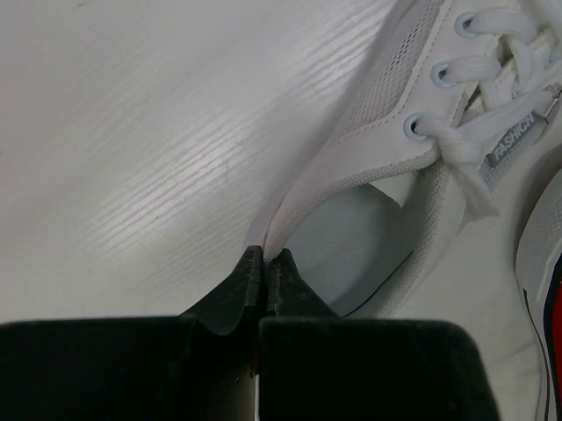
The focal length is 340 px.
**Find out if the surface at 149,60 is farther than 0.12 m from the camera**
yes

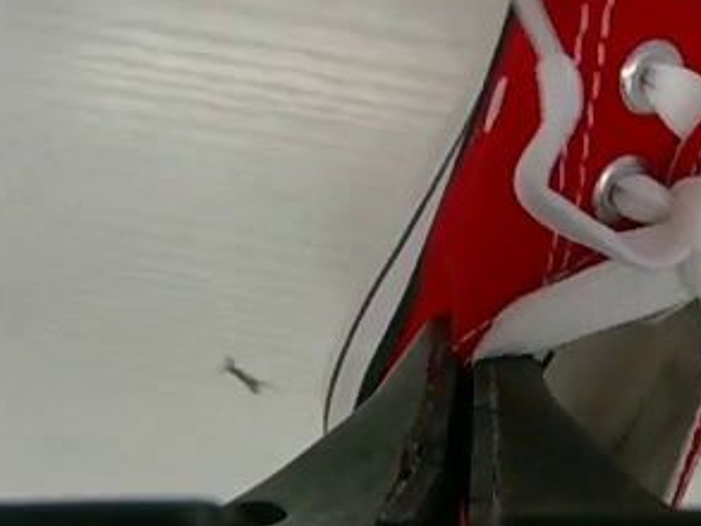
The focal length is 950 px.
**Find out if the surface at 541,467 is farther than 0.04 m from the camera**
yes

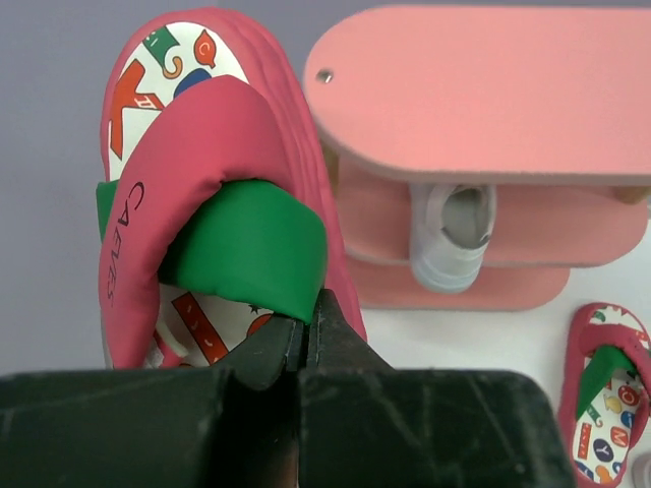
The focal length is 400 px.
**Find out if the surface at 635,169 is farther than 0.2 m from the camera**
yes

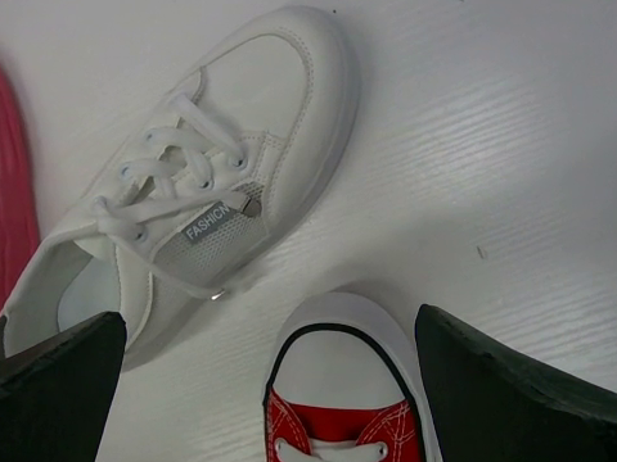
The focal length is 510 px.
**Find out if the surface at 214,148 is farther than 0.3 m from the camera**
no

